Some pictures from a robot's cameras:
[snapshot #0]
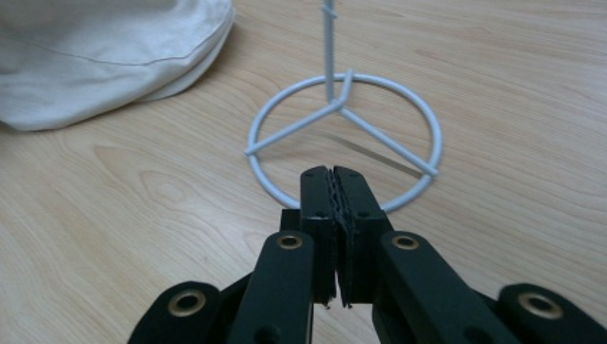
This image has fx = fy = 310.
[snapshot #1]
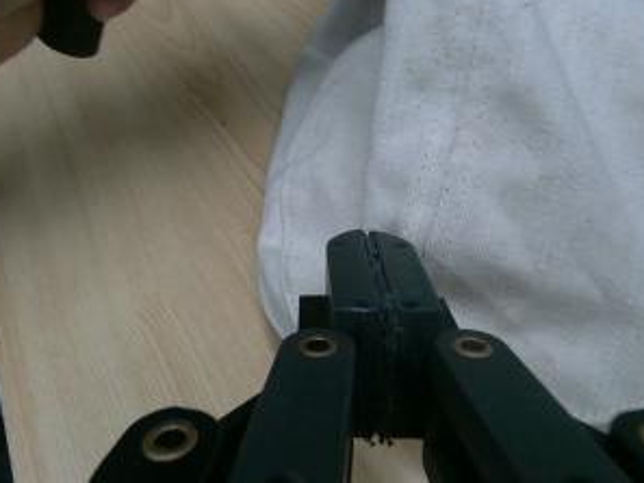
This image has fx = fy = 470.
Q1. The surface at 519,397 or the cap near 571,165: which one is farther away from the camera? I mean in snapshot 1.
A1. cap near 571,165

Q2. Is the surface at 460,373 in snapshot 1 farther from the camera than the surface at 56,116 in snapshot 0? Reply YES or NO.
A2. NO

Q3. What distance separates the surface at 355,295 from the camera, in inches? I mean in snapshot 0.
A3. 3.1

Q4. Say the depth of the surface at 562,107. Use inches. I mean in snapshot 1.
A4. 4.4

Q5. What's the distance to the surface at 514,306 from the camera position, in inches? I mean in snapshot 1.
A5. 4.9

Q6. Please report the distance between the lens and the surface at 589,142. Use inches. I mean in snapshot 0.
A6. 7.9

